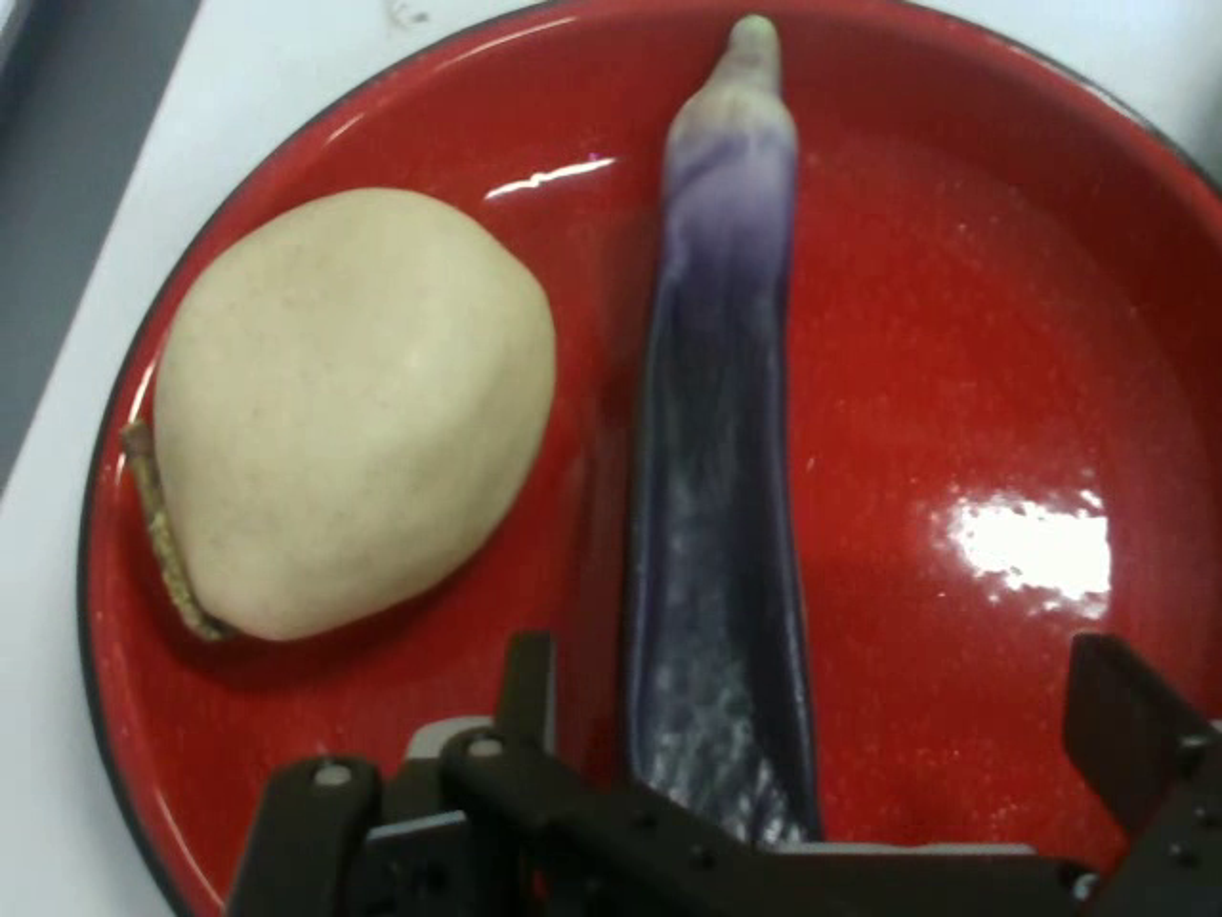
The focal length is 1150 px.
Input: For a two-finger grasp, how wide is the beige potato, in centimeters? Answer in a sentence.
Output: Edge to edge, the beige potato spans 8.4 cm.
Input: Which is nearer to us in this shot, the beige potato or the glossy red plate? Answer in a sentence.
Output: Of the beige potato and the glossy red plate, nearest the camera position is the beige potato.
Input: Report the depth value at the purple eggplant. I need it in centimeters. Answer in a sentence.
Output: In this image, the depth of the purple eggplant is roughly 22.1 cm.
